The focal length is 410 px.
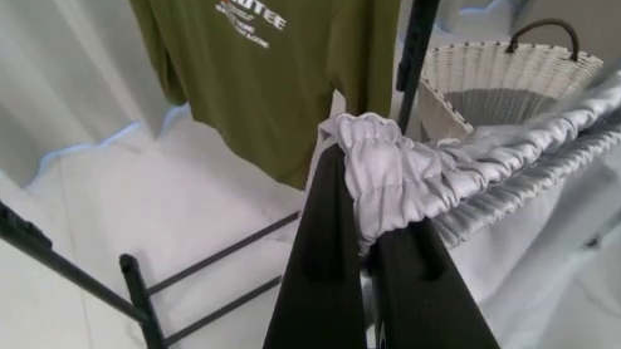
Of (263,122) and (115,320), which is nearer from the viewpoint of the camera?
(263,122)

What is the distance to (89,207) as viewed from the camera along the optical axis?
3.994 feet

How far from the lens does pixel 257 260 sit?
1109 millimetres

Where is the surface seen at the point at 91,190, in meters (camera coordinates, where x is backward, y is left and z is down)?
(-1.250, 0.667, 0.048)

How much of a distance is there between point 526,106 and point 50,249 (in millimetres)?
1075

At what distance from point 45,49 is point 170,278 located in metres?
0.673

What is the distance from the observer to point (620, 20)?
127.8cm

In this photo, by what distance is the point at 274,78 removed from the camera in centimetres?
55.9

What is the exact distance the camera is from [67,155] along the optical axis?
132.3cm

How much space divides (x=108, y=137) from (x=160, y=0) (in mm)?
884

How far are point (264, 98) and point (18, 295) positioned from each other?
945 millimetres

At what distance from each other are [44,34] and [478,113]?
113.5 cm

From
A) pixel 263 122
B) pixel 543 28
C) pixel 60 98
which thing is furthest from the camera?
pixel 543 28

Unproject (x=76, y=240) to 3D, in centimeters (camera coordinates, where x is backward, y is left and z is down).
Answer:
(-115.9, 66.0, 18.6)

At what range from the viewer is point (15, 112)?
115.5 cm

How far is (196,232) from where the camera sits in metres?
1.161

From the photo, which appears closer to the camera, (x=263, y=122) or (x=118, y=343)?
(x=263, y=122)

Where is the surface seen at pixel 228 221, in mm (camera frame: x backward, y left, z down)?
(-1177, 235, 135)

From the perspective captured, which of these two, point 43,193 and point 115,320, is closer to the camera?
point 115,320

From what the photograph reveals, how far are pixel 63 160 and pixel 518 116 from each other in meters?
1.370

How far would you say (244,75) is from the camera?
1.951ft

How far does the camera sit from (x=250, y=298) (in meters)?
1.051

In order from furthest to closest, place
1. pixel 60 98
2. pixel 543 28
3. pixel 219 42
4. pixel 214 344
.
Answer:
1. pixel 543 28
2. pixel 60 98
3. pixel 214 344
4. pixel 219 42
